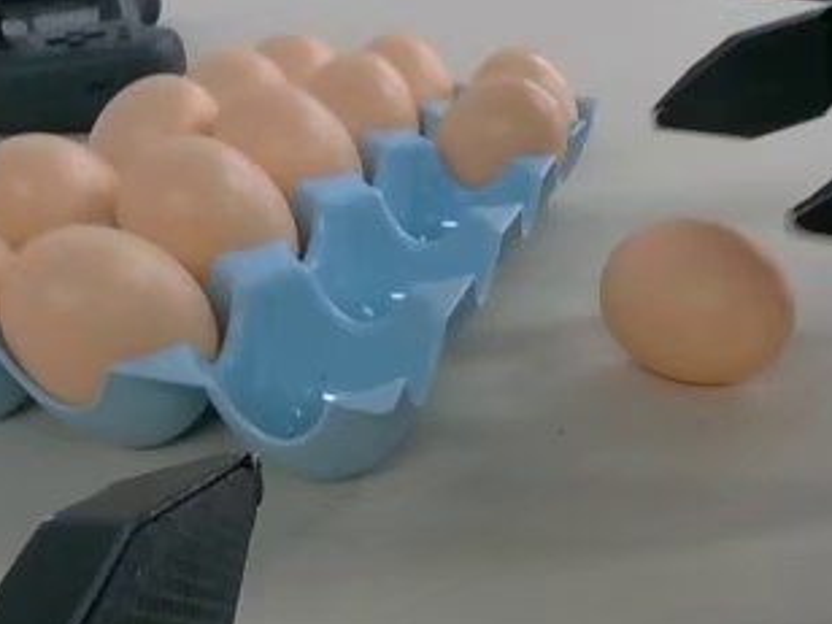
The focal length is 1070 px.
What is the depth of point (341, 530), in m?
0.219
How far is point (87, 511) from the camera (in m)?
0.080
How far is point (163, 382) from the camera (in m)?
0.221
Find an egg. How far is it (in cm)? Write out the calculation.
Position in the image: (698, 309)
Edge pixels: (601, 302), (792, 302)
Size in the image = 792 - 601 = 191 px
Physical size ≈ 4.7 cm
Distance from the camera = focal length × physical size / size in the image = 1070 × 4.7 / 191 = 26.3 cm
